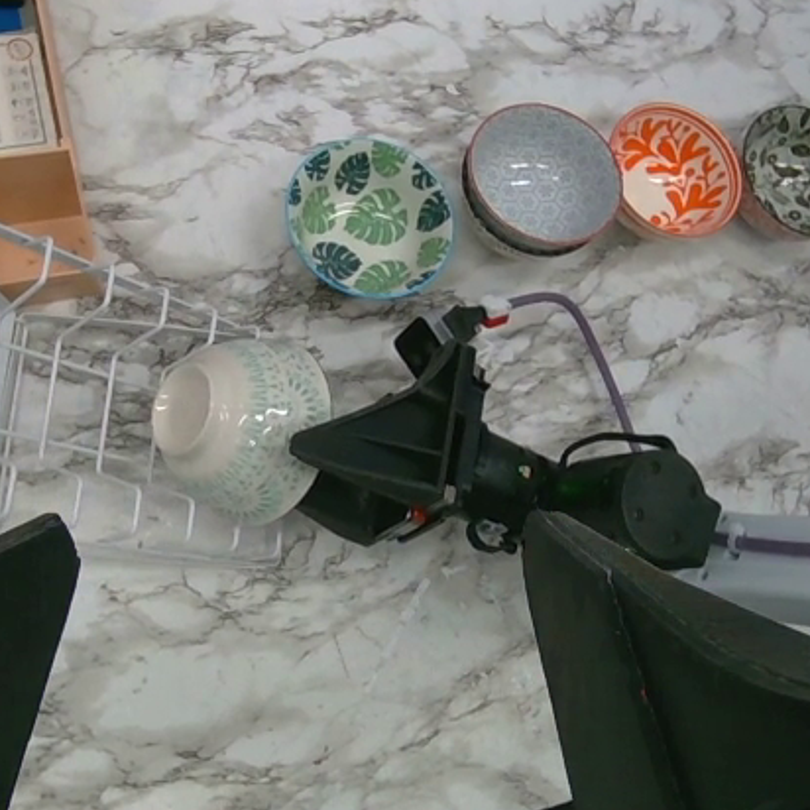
Would the red-orange patterned round ceramic bowl at <679, 166> be on the right or left hand side of a person facing the camera head-on?
Left.

Is it false that the blue-grey patterned bowl at <545, 177> sits right of the photo's centre?
No.

Would it be wrong to say the red-orange patterned round ceramic bowl at <679, 166> is in the right half of the picture?
No.

